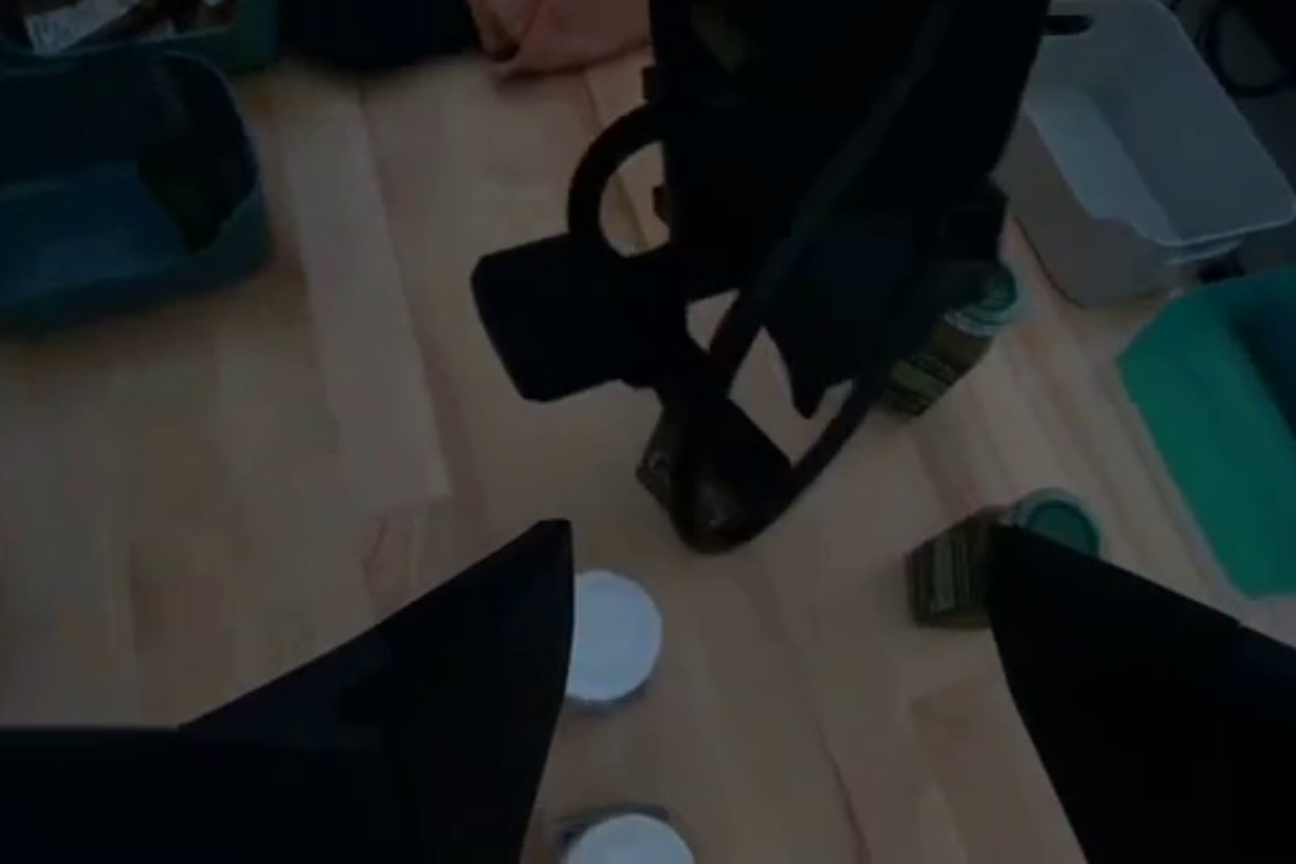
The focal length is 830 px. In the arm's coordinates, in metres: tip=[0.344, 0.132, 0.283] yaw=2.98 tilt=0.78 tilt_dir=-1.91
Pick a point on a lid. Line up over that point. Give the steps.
Lid: pixel (617, 612)
Spot straight below the gripper: (648, 686)
Gap right in the image ~ -0.012 m
Gap up in the image ~ 0.024 m
Image right, in the arm's axes = (cos(yaw), sin(yaw)) = (cos(2.98), sin(2.98)) = (-0.987, 0.161)
Image up, in the arm's axes = (-sin(yaw), cos(yaw)) = (-0.161, -0.987)
Move = gap right * image right + gap up * image up = -0.012 * (-0.987, 0.161) + 0.024 * (-0.161, -0.987) = (0.008, -0.026) m
Goal = tip + move = (0.344, 0.132) + (0.008, -0.026) = (0.352, 0.106) m
Length of the move = sqrt(0.008**2 + (-0.026)**2) = 0.027 m
Lined up before moving (within 0.02 m)? 0.027 >= 0.02, so no
